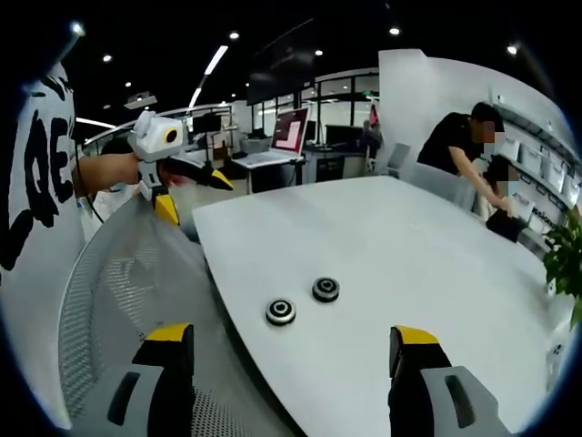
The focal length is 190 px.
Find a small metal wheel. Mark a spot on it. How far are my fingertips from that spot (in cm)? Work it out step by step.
Where the fingertips would meet: at (298, 320), depth ≈ 12.5 cm
Small metal wheel: at (282, 313), depth ≈ 24.7 cm
Forward = object depth − fingertip depth = 24.7 − 12.5 = 12.2 cm
Right of the fingertips ≈ -1.8 cm
Down from the fingertips ≈ 4.9 cm
Total distance = √(forward² + right² + down²) = √(12.2² + (-1.8)² + 4.9²) = 13.3 cm
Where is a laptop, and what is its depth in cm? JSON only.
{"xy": [287, 140], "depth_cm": 83.4}
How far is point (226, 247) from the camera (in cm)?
40.8
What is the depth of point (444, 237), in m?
0.47
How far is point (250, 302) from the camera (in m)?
0.28
